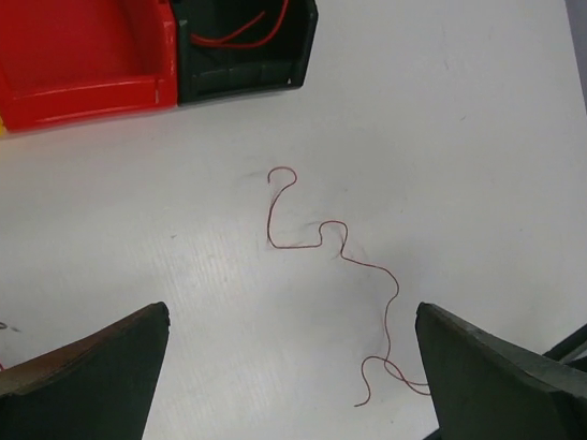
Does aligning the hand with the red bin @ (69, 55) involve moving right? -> no
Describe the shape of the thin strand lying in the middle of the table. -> Long, winding and curvy
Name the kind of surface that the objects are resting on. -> A plain white or light grey tabletop
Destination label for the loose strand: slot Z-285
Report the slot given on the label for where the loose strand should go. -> The loose strand should go in slot Z-285.
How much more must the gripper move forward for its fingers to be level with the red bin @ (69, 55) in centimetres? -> 24.6 centimeters
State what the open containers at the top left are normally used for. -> Storing or sorting small items
